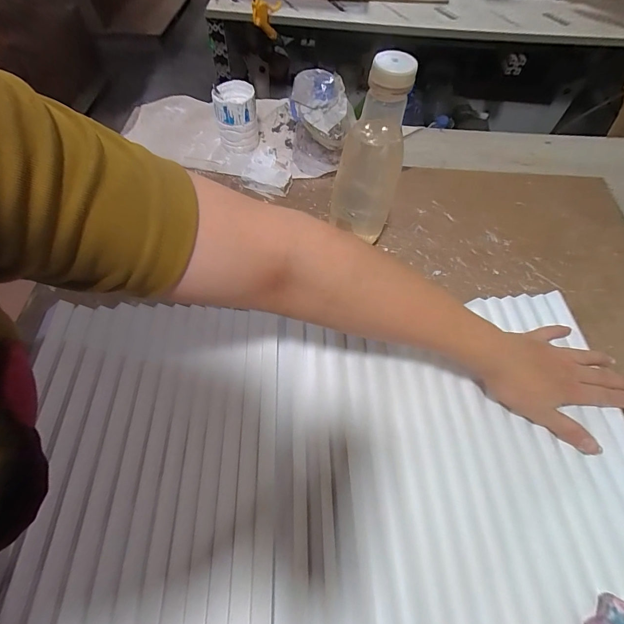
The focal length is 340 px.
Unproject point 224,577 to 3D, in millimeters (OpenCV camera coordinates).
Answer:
(-68, 203, 267)

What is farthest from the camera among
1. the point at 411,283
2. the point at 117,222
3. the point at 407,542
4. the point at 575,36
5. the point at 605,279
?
the point at 575,36

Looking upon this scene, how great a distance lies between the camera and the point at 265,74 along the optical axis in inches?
56.70

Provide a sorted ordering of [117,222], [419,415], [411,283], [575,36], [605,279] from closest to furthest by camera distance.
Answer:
[117,222] < [411,283] < [419,415] < [605,279] < [575,36]

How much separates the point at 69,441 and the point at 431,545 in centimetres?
33.9

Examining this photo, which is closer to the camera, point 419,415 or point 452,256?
point 419,415

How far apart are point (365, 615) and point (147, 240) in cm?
30.2

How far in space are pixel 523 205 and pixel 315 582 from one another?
1.886 feet

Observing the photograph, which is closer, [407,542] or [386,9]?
[407,542]

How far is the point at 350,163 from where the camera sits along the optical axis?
1.251ft

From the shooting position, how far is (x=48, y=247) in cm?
16.2

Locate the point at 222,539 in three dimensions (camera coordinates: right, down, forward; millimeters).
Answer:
(-72, 183, 279)

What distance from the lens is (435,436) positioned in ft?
1.085

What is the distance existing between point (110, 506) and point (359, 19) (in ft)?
4.144

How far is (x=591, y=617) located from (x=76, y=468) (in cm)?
44.0

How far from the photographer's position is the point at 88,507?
0.968ft

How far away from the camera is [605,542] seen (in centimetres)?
30.7

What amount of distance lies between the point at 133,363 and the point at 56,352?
0.287ft

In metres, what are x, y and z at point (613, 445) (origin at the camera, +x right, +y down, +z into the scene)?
(0.290, 0.127, 0.343)

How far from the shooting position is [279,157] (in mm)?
588

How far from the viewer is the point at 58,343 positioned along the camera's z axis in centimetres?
36.3

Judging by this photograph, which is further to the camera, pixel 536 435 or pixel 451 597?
pixel 536 435

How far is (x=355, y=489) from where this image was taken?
31.1cm
